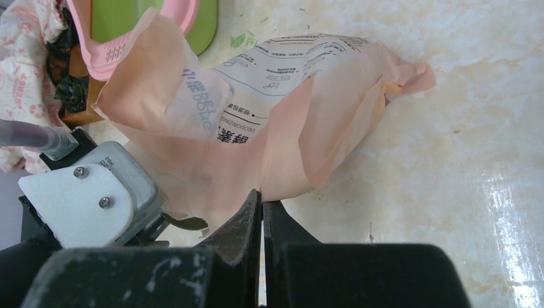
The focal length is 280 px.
**Question:** Which one's nearer, pixel (240, 26) or pixel (389, 61)?
**Answer:** Pixel (389, 61).

**Question:** I'm checking: pixel (85, 49) further than 1 m from the camera?
**Answer:** Nope.

**Question:** Between pixel (214, 30) and pixel (170, 164), what's closest to the camera?
**Answer:** Pixel (170, 164).

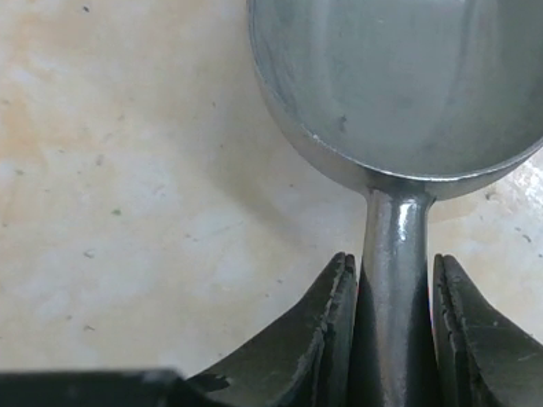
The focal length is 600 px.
**Question:** Which one's nearer, pixel (411, 396) or pixel (297, 6)?
**Answer:** Pixel (411, 396).

**Question:** I'm checking: pixel (160, 10) further than 0.09 m from the camera?
**Answer:** Yep.

**Question:** Between pixel (114, 145) and pixel (356, 348), what's closest to the camera?
**Answer:** Pixel (356, 348).

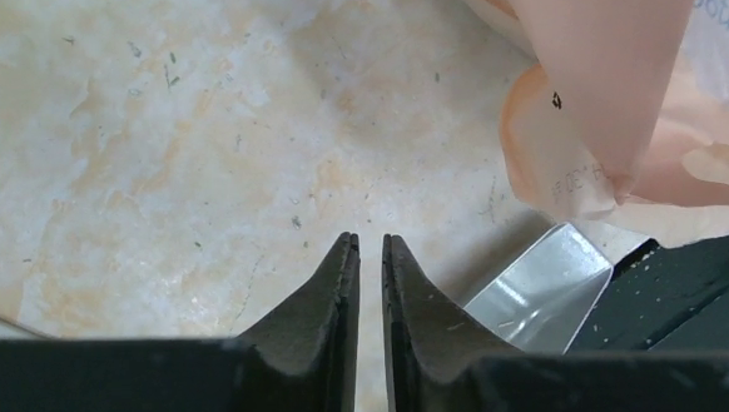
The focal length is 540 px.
**Question:** Which one's nearer, pixel (0, 46) or pixel (692, 254)?
**Answer:** Pixel (0, 46).

**Question:** I'm checking: pixel (196, 266) further than 0.46 m from the camera?
**Answer:** Nope.

**Question:** Between pixel (694, 79) and pixel (137, 274), what's closest to the camera?
**Answer:** Pixel (694, 79).

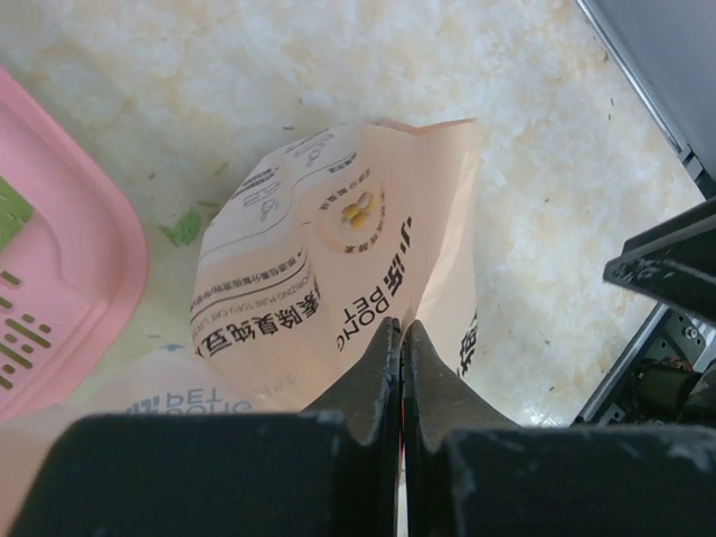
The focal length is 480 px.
**Question:** Which one's nearer, pixel (86, 198) or pixel (696, 397)?
**Answer:** Pixel (86, 198).

**Question:** I'm checking: pixel (590, 218) further than 1 m from the camera?
**Answer:** Nope.

**Question:** Between pixel (525, 135) and pixel (148, 181), what's closest to the camera?
**Answer:** Pixel (148, 181).

